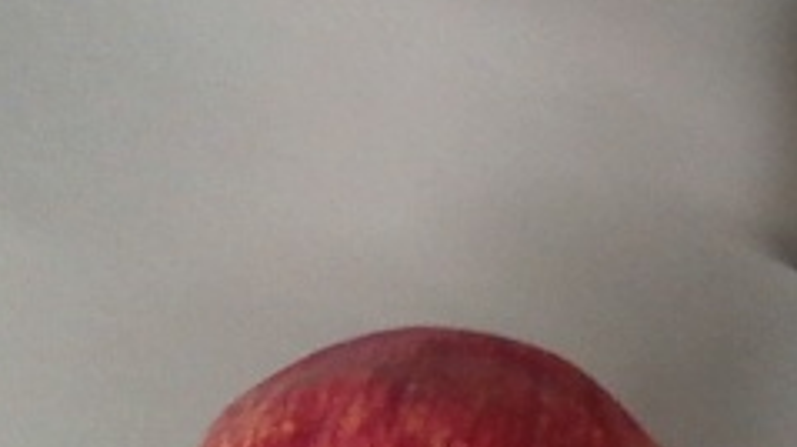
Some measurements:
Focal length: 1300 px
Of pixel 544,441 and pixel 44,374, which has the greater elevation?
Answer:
The one that's higher is pixel 544,441.
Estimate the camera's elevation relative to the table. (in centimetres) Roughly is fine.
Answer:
The camera is 29 cm above the table.
